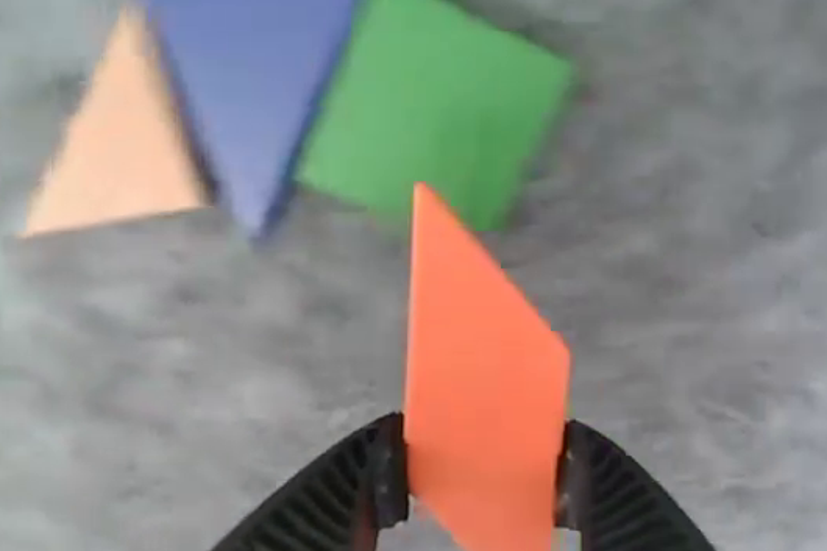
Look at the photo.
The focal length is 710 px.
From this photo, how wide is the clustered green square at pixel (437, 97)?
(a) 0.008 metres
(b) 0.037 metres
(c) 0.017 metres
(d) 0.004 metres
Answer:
b
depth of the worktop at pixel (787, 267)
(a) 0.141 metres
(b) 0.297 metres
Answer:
a
